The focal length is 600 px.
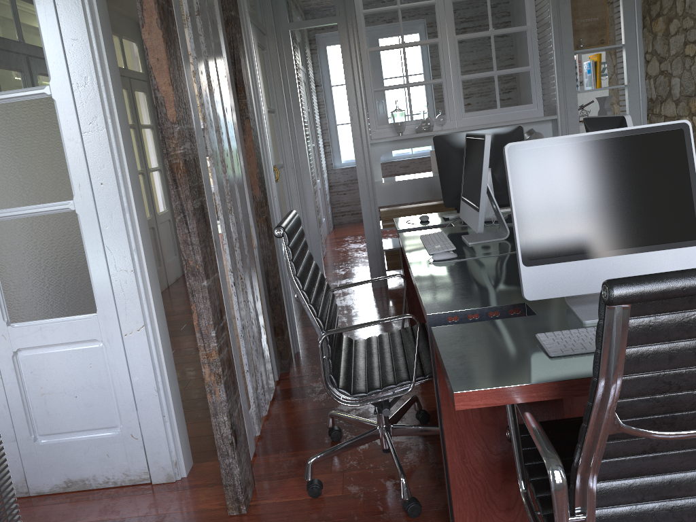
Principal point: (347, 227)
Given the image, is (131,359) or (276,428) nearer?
(131,359)

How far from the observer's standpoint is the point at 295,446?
2.60 m

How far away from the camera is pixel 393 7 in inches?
196

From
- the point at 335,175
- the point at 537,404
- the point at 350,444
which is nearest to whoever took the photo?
the point at 537,404

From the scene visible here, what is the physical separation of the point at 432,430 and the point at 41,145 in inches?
72.1

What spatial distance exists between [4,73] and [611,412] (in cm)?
227

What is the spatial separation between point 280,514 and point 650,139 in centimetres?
172

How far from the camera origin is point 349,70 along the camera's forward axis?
15.5ft

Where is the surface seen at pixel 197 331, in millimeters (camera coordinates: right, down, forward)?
(-516, 356, 2061)

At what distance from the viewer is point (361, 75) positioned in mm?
4726

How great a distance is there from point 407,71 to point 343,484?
3.62m

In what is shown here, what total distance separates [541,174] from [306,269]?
0.96 metres

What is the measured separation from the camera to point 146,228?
238cm

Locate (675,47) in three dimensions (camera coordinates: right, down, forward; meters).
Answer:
(2.27, -1.25, 4.18)

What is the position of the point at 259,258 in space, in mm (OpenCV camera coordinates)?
(-472, 167, 3205)

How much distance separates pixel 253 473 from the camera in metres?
2.43

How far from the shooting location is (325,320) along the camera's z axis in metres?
2.10

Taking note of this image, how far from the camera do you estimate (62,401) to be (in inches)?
95.4

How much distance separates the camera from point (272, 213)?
355cm

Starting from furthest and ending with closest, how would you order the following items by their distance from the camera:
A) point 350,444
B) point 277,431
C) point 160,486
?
point 277,431, point 160,486, point 350,444

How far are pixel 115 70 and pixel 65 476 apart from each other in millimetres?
1650

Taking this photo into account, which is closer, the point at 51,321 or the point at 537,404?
the point at 537,404
